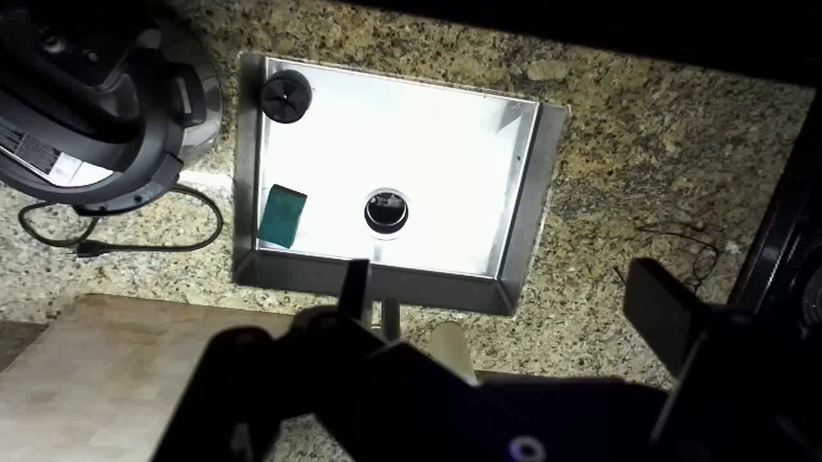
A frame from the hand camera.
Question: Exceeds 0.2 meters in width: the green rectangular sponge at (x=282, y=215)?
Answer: no

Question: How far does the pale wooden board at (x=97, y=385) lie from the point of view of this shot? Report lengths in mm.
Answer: about 659 millimeters

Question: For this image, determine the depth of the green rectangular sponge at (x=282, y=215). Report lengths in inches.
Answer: about 37.3 inches

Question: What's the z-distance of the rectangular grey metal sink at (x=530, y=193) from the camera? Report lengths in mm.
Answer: about 879 millimeters

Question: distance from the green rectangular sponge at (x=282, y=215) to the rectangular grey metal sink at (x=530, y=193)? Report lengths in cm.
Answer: about 48.8 centimeters

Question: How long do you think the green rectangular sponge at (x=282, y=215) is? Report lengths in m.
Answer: about 0.120 meters

